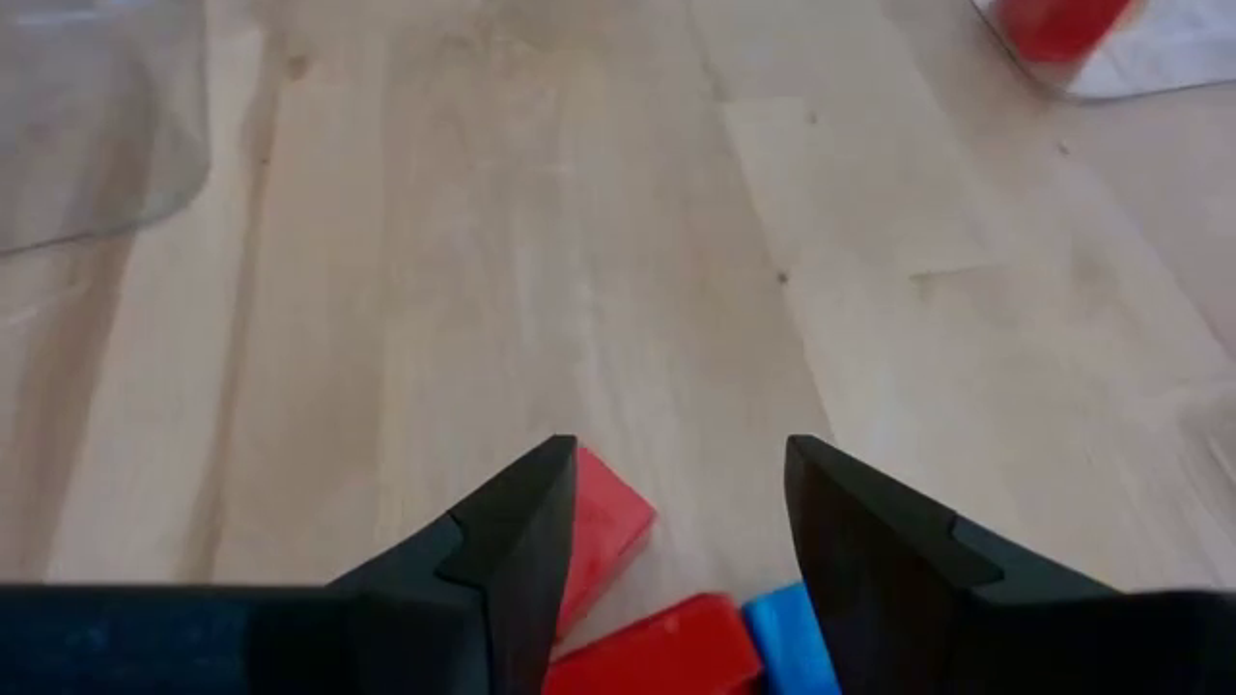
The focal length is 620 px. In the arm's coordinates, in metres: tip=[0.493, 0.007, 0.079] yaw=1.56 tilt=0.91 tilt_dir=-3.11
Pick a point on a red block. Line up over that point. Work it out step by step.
Red block: at (684, 653)
Going straight down, the gripper lands at: (676, 562)
Error right in the image ≈ 0.000 m
Error up in the image ≈ -0.027 m
Image right, in the arm's axes = (cos(yaw), sin(yaw)) = (cos(1.56), sin(1.56)) = (0.011, 1.000)
Image up, in the arm's axes = (-sin(yaw), cos(yaw)) = (-1.000, 0.011)
Move = error right × image right + error up × image up = 0.000 × (0.011, 1.000) + (-0.027) × (-1.000, 0.011) = (0.027, 0.000) m
Goal = tip + move = (0.493, 0.007) + (0.027, 0.000) = (0.520, 0.007) m
Length of the move = √(0.027² + 0.000²) = 0.027 m
Lined up already (within 0.02 m)? 0.027 ≥ 0.02, so no
